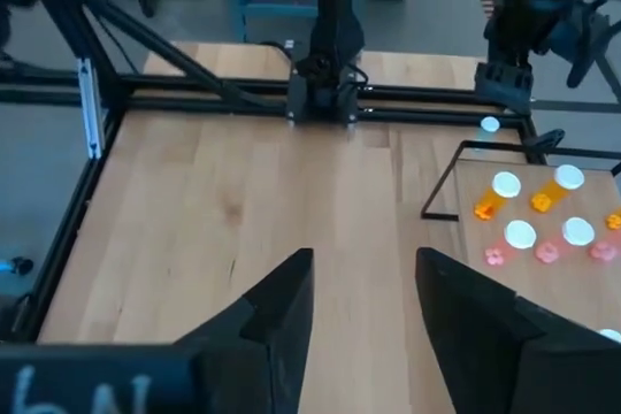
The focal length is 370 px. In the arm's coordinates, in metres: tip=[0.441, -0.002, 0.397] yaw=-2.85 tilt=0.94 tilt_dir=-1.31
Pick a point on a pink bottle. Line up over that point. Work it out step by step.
Pink bottle: at (575, 236)
Spot straight below the gripper: (321, 403)
Error right in the picture ≈ 0.229 m
Error up in the picture ≈ 0.118 m
Picture right, in the arm's axes = (cos(yaw), sin(yaw)) = (cos(-2.85), sin(-2.85)) = (-0.958, -0.287)
Picture up, in the arm's axes = (-sin(yaw), cos(yaw)) = (0.287, -0.958)
Move = error right · picture right + error up · picture up = 0.229 · (-0.958, -0.287) + 0.118 · (0.287, -0.958) = (-0.186, -0.179) m
Target = tip + move = (0.441, -0.002) + (-0.186, -0.179) = (0.255, -0.181) m
Length of the move = √((-0.186)² + (-0.179)²) = 0.258 m
Already lined up (within 0.02 m)? 0.258 ≥ 0.02, so no
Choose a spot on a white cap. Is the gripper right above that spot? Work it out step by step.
White cap: at (519, 230)
Spot straight below the gripper: (321, 403)
Error right in the picture ≈ 0.176 m
Error up in the picture ≈ 0.124 m
Picture right, in the arm's axes = (cos(yaw), sin(yaw)) = (cos(-2.85), sin(-2.85)) = (-0.958, -0.287)
Picture up, in the arm's axes = (-sin(yaw), cos(yaw)) = (0.287, -0.958)
Move = error right · picture right + error up · picture up = 0.176 · (-0.958, -0.287) + 0.124 · (0.287, -0.958) = (-0.133, -0.169) m
Target = tip + move = (0.441, -0.002) + (-0.133, -0.169) = (0.308, -0.171) m
Length of the move = √((-0.133)² + (-0.169)²) = 0.215 m
Lined up (within 0.02 m)? 0.215 ≥ 0.02, so no
